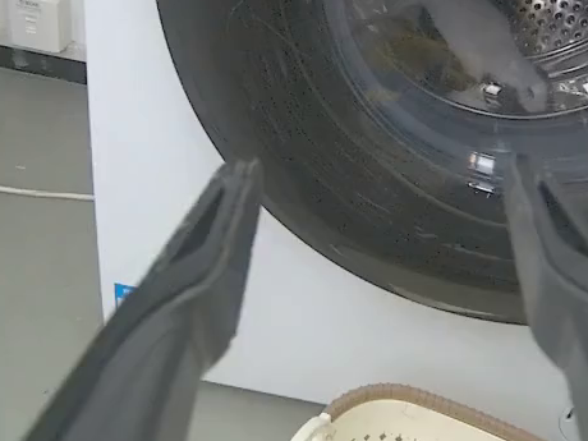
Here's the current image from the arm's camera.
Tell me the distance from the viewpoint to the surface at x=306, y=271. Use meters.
It's roughly 0.540 m from the lens.

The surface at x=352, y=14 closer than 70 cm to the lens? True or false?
true

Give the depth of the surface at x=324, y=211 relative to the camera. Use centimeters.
Approximately 44.9 cm.

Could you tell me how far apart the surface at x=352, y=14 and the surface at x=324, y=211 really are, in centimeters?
roughly 13.9 cm

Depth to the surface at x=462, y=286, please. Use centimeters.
44.9 cm.

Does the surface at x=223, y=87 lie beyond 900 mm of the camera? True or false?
false

